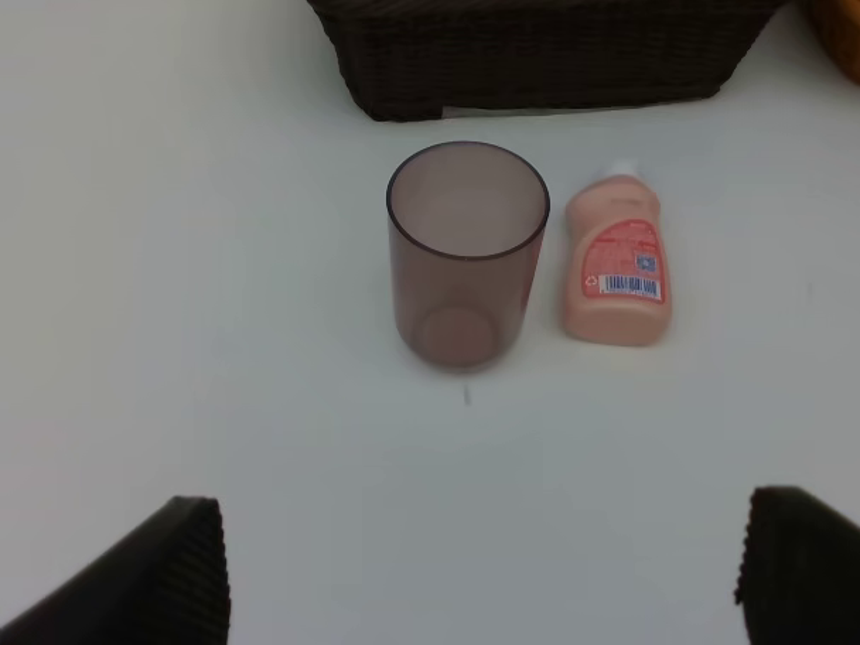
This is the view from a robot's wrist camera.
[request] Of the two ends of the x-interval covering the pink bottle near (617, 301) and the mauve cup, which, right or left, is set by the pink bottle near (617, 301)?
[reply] Right
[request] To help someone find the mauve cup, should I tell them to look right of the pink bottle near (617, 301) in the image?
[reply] No
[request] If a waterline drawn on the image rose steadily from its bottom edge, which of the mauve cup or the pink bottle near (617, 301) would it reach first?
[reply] The pink bottle
